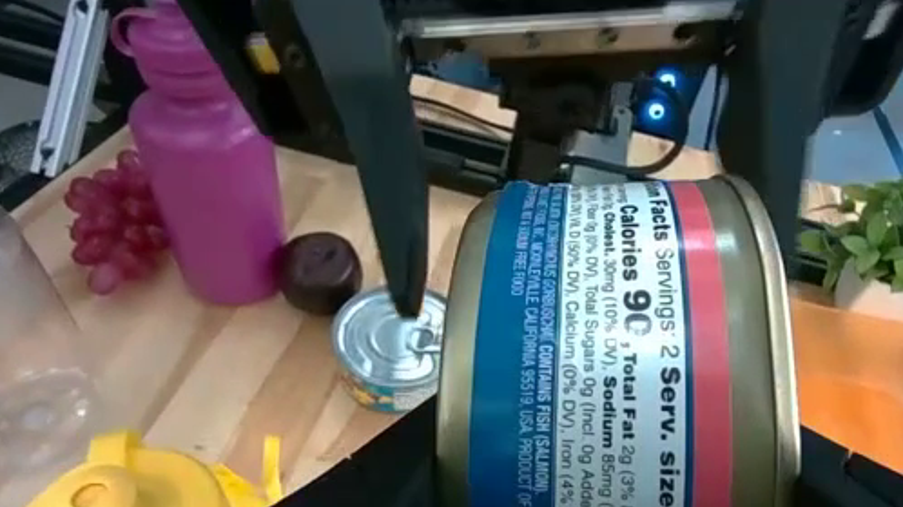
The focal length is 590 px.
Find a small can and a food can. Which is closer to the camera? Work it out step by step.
Small can: pixel (385, 343), depth ≈ 37.3 cm
Food can: pixel (619, 437), depth ≈ 7.1 cm
Comparison: 7.1 < 37.3
Closer: food can
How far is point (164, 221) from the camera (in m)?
0.372
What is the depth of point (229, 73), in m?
0.151
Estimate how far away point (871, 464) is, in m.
0.071
